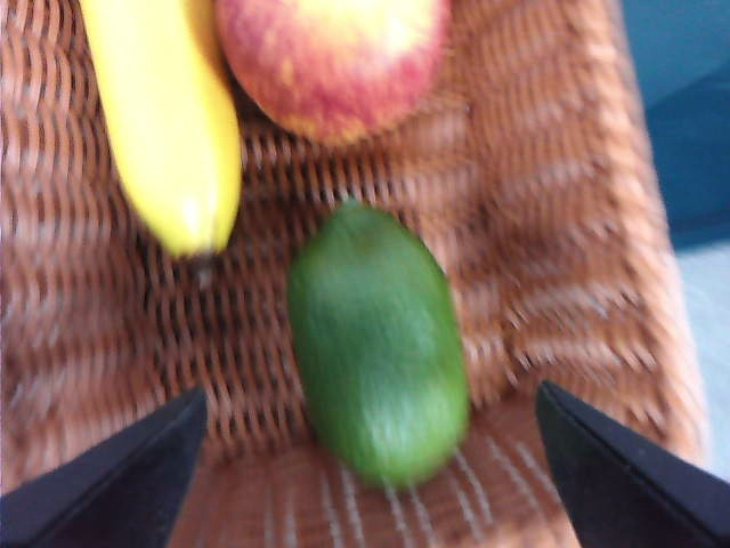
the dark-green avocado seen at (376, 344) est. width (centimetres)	5
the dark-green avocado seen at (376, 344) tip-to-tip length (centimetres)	9
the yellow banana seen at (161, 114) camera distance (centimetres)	15
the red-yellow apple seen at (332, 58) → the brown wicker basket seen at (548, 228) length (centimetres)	9
